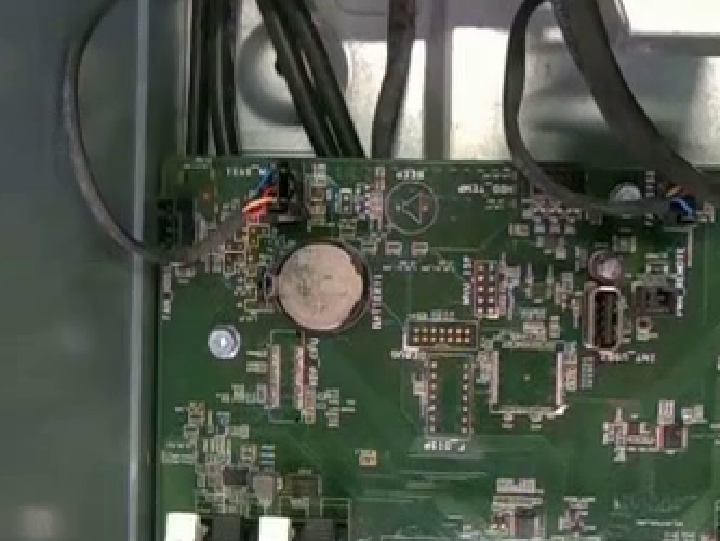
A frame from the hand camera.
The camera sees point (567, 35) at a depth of 129 mm.
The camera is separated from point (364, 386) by 205 mm.
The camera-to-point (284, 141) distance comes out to 225 mm.
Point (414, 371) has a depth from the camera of 203 mm.
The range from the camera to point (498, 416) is 200 mm.
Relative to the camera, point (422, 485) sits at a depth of 203 mm.
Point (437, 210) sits 202 mm from the camera.
